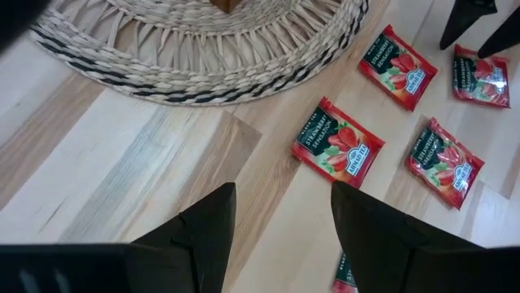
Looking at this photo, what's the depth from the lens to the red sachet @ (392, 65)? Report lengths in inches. 10.7
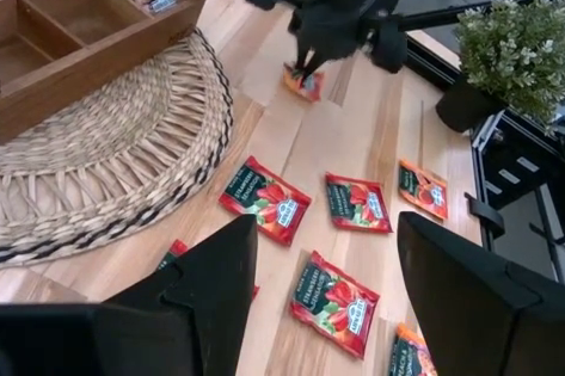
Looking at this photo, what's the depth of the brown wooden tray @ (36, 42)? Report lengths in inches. 12.4
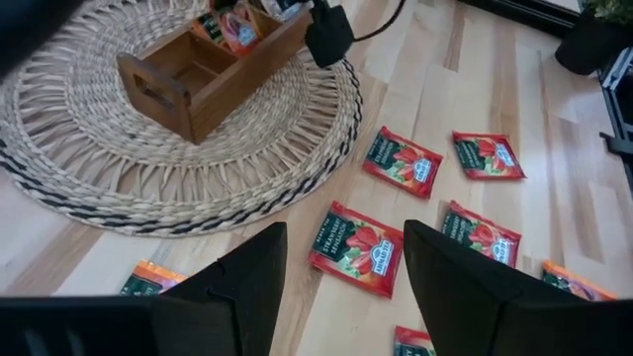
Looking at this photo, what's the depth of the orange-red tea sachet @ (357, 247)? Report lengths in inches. 11.0
